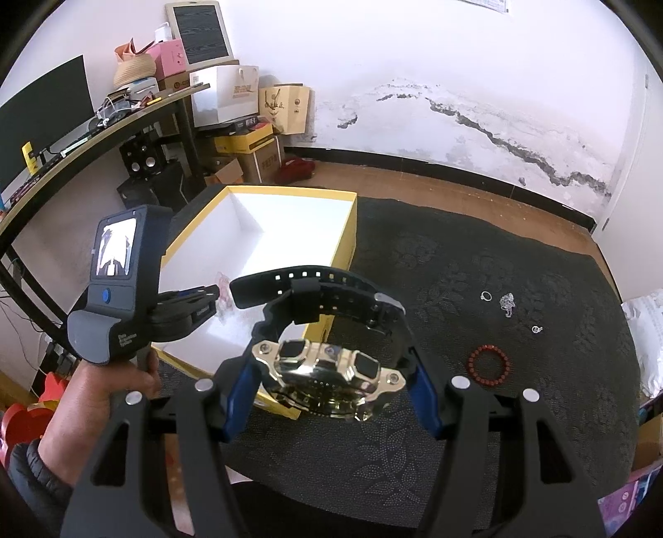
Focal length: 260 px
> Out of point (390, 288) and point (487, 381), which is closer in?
point (487, 381)
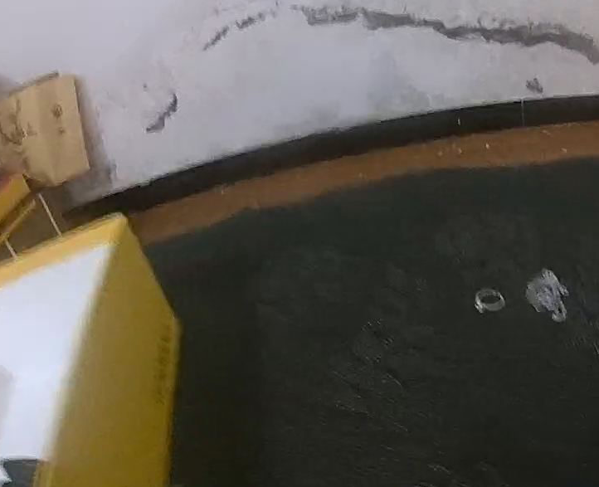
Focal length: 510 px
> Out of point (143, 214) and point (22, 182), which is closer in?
point (22, 182)
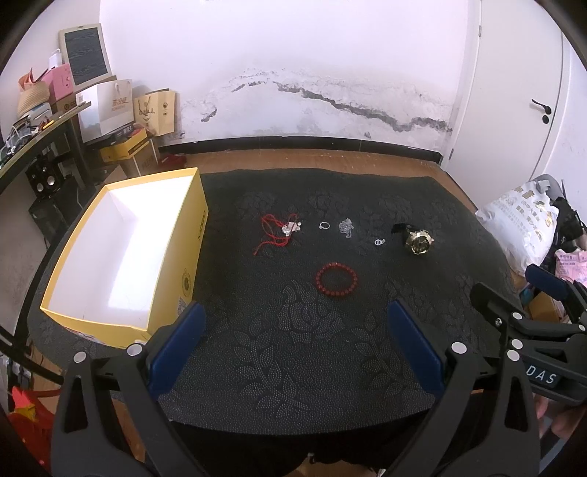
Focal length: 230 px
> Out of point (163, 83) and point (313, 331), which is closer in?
point (313, 331)
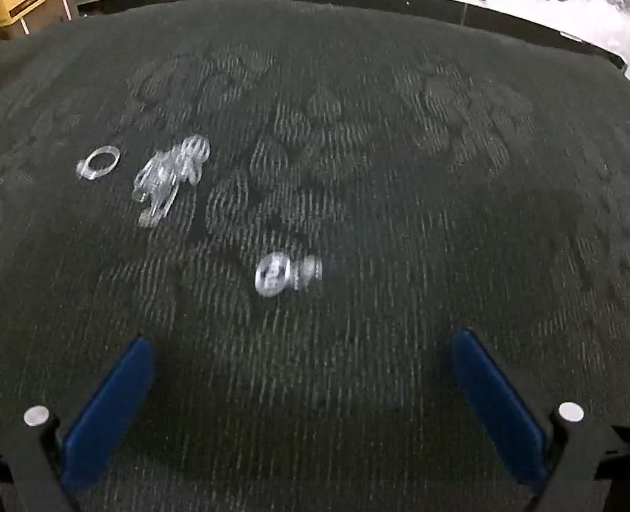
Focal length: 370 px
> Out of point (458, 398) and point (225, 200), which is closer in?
point (458, 398)
